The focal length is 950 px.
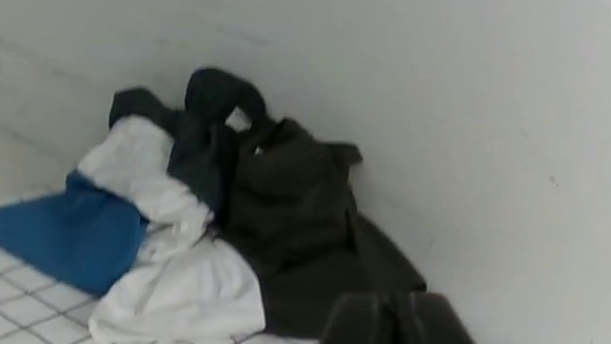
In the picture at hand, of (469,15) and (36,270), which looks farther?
(36,270)

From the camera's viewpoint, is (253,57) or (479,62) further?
(253,57)

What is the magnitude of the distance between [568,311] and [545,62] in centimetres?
22.7

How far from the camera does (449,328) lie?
0.343 ft

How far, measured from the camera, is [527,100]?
0.837m

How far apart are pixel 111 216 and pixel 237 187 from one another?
0.133m

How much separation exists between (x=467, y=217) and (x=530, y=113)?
0.125m

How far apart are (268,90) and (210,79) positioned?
0.207ft

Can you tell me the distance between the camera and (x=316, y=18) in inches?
37.88

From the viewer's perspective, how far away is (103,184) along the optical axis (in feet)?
3.288

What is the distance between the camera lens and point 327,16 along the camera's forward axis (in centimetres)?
95.4

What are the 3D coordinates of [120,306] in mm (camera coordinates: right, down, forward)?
(-166, 121, 886)

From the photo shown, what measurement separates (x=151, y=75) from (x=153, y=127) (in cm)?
14.6

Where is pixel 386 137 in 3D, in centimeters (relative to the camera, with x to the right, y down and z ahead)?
(8.0, -3.4, 94.3)

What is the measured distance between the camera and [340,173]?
3.128ft

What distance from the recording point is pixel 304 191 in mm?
929

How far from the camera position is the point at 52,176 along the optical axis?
4.031ft

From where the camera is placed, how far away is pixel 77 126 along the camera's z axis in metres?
1.246

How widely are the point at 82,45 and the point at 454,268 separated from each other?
1.849ft

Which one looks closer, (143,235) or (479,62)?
(479,62)

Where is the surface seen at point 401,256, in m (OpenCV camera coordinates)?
(0.096, 0.084, 0.951)
